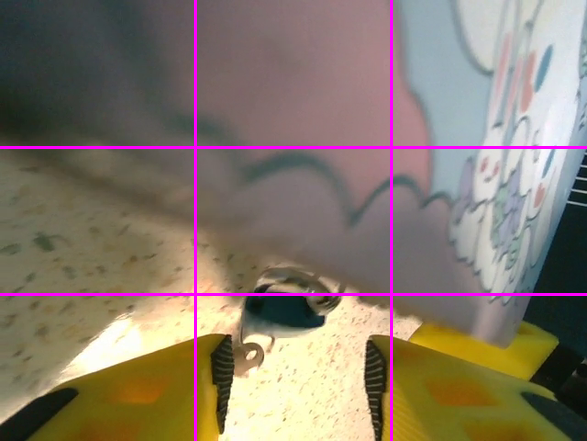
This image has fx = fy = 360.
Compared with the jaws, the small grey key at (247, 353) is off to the left.
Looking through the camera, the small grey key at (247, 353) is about 13.8 cm away.
